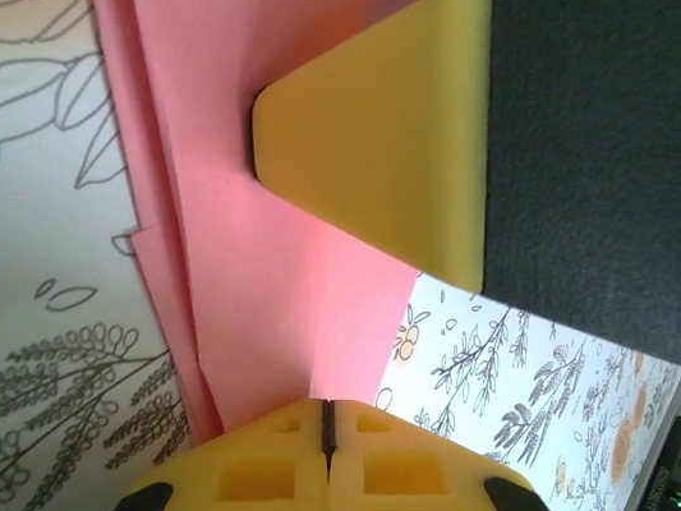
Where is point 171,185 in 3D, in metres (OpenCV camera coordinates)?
(-0.024, -0.010, 0.071)

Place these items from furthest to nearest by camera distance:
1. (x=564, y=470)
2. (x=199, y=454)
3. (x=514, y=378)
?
(x=564, y=470) > (x=514, y=378) > (x=199, y=454)

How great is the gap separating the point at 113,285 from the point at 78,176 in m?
0.015

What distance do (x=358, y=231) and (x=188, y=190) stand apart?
0.026 m

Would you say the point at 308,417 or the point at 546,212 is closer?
the point at 546,212

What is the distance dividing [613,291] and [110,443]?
67 mm

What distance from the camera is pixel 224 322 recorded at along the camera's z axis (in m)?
0.080

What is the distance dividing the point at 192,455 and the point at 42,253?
34 mm

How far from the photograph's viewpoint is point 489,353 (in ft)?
0.509

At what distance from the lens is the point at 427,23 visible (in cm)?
5.3

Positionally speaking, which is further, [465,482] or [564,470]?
[564,470]

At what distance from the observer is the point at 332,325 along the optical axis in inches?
3.92

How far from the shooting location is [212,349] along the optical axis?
79 millimetres

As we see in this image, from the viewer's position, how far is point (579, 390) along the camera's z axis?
0.227m

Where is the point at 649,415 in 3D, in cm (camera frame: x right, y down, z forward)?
(21.3, 11.1, 35.3)

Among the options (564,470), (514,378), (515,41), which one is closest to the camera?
(515,41)

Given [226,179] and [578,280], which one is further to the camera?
[226,179]

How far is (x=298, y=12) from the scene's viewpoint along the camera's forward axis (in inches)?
3.30

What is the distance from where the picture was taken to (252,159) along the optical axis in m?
0.080

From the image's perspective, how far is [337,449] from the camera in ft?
0.236

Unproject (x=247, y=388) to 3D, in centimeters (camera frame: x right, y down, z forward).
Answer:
(-1.6, 2.3, 8.5)

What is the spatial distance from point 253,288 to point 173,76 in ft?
0.116
